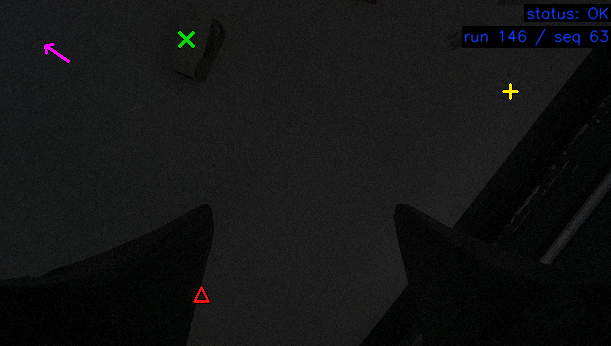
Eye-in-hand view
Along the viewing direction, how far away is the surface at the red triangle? 31.8 cm
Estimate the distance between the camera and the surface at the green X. 28.5 cm
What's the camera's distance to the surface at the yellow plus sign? 31.7 cm
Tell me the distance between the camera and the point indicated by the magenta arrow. 32.3 cm
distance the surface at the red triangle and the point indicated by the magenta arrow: 30.7 cm
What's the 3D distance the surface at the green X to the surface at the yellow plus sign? 32.4 cm
